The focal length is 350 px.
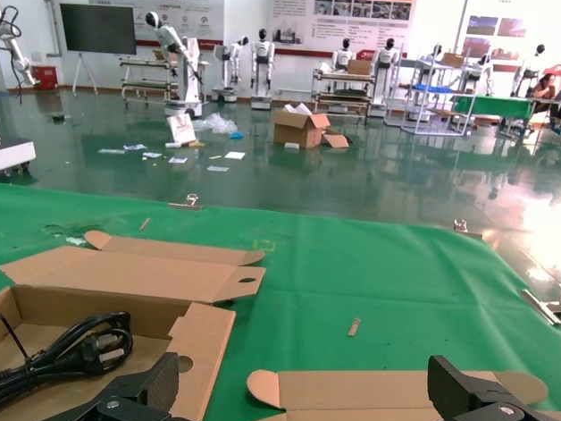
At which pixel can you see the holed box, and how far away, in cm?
[198, 336], 34.0 cm

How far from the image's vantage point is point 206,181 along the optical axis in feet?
10.162

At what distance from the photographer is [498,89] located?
5.284 metres

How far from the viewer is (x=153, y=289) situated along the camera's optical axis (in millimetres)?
420

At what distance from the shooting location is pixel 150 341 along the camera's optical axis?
40.5cm

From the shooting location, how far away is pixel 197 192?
2842mm

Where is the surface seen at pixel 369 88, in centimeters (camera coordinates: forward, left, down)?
(562.3, -143.0, -197.0)

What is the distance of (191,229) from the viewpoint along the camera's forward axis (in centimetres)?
67.1

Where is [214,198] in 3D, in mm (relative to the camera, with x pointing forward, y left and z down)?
(2767, 517, -91)

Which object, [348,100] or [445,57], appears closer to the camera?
[445,57]

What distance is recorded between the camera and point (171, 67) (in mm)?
5144

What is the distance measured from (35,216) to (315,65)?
5731 millimetres

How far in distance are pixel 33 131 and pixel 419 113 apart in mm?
5187

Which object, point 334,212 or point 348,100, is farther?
point 348,100

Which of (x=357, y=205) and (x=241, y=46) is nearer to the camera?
(x=357, y=205)

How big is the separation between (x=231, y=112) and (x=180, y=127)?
2.014m

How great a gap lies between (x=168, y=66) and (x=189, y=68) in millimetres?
440

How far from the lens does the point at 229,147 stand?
13.178 feet
